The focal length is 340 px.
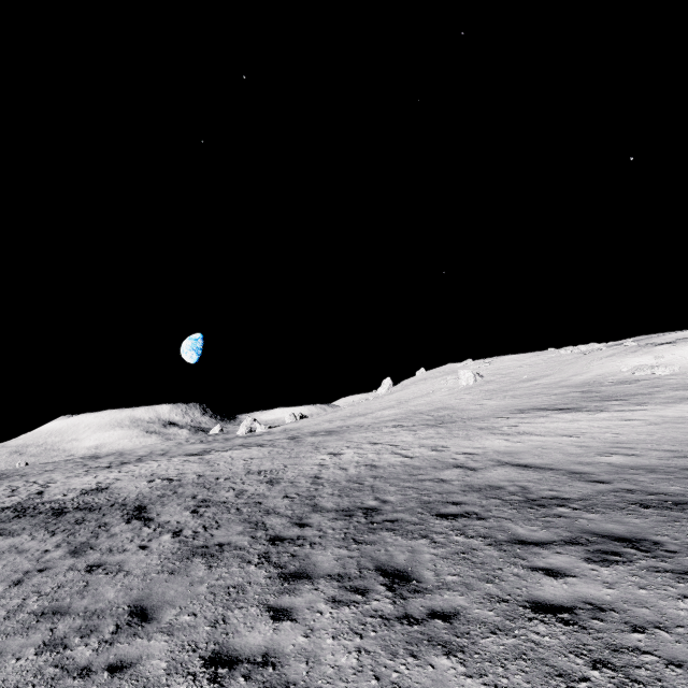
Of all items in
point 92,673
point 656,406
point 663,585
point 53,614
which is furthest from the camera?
point 656,406

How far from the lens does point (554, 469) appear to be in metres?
11.5

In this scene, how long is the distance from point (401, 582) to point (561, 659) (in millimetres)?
2427

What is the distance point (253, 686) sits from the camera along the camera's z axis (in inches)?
145

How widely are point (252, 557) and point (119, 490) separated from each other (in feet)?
52.8

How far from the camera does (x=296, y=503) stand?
11.4 metres

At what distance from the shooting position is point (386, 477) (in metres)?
13.6

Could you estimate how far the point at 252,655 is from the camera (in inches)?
165

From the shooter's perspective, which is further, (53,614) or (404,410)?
(404,410)

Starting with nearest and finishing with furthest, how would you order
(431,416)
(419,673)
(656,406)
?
(419,673), (656,406), (431,416)

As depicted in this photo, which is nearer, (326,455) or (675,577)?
(675,577)

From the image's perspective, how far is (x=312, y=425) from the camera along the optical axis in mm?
55750

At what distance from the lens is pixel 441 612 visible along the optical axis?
4.58 m

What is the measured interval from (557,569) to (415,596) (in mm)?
2274

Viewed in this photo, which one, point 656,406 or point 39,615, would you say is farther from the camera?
point 656,406

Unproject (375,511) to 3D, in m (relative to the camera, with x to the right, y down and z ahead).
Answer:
(0.87, 4.61, 9.48)

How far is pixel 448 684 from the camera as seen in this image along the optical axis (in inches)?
134

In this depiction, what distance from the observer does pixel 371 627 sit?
14.6 ft

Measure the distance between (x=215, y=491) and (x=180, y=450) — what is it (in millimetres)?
36851

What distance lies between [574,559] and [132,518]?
13224 mm

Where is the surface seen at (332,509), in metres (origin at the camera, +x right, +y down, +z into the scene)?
(-0.34, 4.91, 10.23)

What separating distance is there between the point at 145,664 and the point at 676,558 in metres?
7.57

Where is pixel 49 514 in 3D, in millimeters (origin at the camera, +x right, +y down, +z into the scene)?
(-12747, 7387, 14914)
